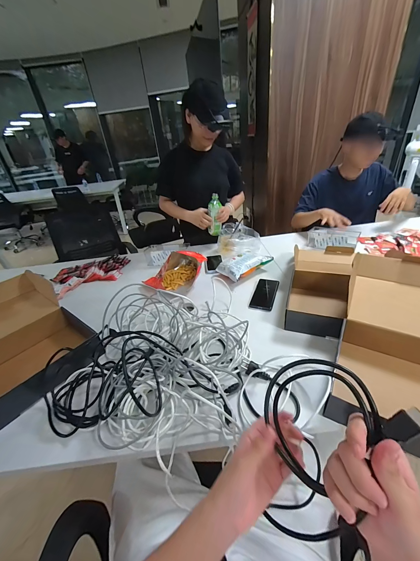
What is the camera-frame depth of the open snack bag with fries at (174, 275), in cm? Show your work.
Opposite edges: (189, 251), (168, 292)
Actual size across the view ≈ 18.8 cm
Size in pixels = √((189 − 168)² + (292 − 251)²) = 46 px
Focal length ≈ 240 px
Distance = focal length × actual size ÷ size in pixels = 240 × 18.8 ÷ 46 = 98.1 cm
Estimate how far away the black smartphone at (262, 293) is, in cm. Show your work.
Opposite edges: (268, 279), (260, 310)
Actual size across the view ≈ 11.4 cm
Size in pixels = √((268 − 260)² + (310 − 279)²) = 32 px
Distance = focal length × actual size ÷ size in pixels = 240 × 11.4 ÷ 32 = 85.5 cm
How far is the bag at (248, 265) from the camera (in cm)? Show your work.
Opposite edges: (216, 271), (273, 258)
Actual size across the view ≈ 24.5 cm
Size in pixels = √((273 − 216)² + (271 − 258)²) = 58 px
Distance = focal length × actual size ÷ size in pixels = 240 × 24.5 ÷ 58 = 101.4 cm
